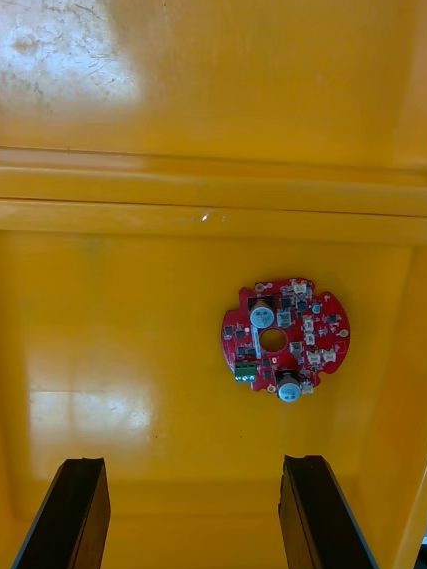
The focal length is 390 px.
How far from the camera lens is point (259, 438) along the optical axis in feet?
1.067

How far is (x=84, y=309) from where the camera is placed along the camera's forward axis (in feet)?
0.892

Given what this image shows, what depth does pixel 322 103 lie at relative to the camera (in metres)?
0.241

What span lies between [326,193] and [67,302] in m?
0.183

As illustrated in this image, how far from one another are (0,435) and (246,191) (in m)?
0.270

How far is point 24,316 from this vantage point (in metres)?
0.270

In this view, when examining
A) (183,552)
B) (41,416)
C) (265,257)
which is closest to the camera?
(265,257)

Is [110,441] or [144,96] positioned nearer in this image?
[144,96]

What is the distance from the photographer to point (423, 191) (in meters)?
0.200

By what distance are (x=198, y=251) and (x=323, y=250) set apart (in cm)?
8.6

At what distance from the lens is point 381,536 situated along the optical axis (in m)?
0.319

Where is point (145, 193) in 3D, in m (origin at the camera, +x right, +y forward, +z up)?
(-0.033, 0.187, 0.044)

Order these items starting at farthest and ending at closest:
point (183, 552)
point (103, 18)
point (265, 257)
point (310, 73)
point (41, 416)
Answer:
point (183, 552) → point (41, 416) → point (265, 257) → point (310, 73) → point (103, 18)

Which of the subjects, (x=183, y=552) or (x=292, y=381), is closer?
(x=292, y=381)

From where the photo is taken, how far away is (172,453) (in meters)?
0.323

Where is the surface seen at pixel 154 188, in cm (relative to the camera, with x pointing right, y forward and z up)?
(-2.8, 18.7, 4.6)

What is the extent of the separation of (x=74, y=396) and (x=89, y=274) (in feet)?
0.330

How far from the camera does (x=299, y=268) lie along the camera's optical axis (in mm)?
276

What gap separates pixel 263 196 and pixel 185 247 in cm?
8.5

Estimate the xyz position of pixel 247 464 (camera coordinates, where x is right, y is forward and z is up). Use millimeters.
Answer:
(29, 335, -153)

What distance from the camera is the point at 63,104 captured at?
0.227m

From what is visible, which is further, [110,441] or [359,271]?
[110,441]

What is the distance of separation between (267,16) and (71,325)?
230mm
